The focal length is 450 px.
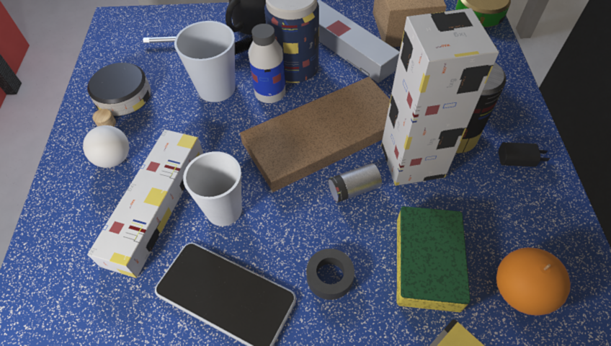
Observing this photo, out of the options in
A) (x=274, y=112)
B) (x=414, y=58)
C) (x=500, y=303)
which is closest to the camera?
(x=414, y=58)

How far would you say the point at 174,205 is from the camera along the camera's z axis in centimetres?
58.1

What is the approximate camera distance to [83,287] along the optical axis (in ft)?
1.723

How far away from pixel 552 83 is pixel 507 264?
67.8 centimetres

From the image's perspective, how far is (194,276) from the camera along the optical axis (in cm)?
52.2

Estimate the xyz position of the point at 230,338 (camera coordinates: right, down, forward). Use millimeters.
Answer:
(-82, 180, 490)

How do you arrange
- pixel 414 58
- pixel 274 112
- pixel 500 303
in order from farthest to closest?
1. pixel 274 112
2. pixel 500 303
3. pixel 414 58

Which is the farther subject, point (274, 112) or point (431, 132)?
point (274, 112)

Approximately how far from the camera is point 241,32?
77.7 cm

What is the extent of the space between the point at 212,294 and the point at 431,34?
36.1 cm

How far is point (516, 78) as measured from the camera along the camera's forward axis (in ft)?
2.306

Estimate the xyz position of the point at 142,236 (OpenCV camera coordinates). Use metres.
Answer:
(-0.188, 0.074, 0.520)

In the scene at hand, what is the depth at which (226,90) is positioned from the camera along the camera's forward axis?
67.3 cm

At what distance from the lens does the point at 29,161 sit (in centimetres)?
177.4

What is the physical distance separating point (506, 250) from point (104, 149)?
51.7cm

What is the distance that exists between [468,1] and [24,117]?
1861mm

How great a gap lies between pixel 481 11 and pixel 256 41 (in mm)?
396

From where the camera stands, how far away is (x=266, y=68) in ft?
2.052

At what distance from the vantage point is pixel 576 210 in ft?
1.873

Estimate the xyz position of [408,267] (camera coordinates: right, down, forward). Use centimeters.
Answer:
(11.4, 10.4, 49.6)

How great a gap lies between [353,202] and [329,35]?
11.72 inches

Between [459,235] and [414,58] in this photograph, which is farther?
[459,235]

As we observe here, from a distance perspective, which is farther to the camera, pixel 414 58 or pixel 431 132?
pixel 431 132
